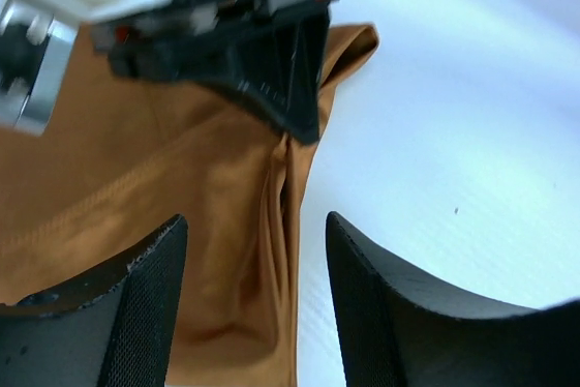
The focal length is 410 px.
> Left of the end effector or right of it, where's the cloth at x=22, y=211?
left
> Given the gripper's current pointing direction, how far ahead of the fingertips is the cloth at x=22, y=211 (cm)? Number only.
4.8
